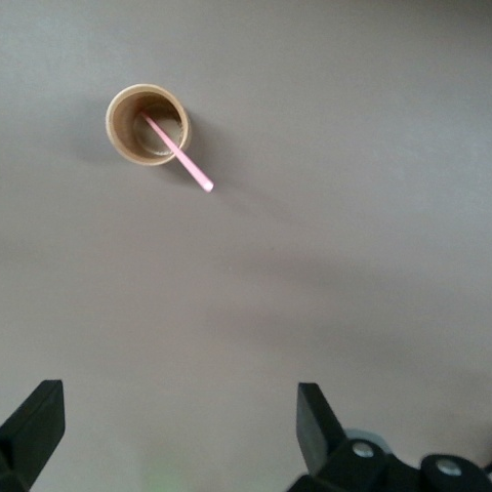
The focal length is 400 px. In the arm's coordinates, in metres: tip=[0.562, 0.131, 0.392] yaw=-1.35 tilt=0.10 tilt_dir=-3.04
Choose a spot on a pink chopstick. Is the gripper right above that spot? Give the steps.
Pink chopstick: pixel (186, 161)
Spot straight below the gripper: (203, 230)
Error right in the image ≈ -0.012 m
Error up in the image ≈ 0.094 m
Image right, in the arm's axes = (cos(yaw), sin(yaw)) = (cos(-1.35), sin(-1.35)) = (0.219, -0.976)
Image up, in the arm's axes = (-sin(yaw), cos(yaw)) = (0.976, 0.219)
Move = error right · image right + error up · image up = -0.012 · (0.219, -0.976) + 0.094 · (0.976, 0.219) = (0.089, 0.032) m
Target = tip + move = (0.562, 0.131) + (0.089, 0.032) = (0.651, 0.163) m
Distance to move = √(0.089² + 0.032²) = 0.095 m
Lined up (within 0.02 m)? 0.095 ≥ 0.02, so no
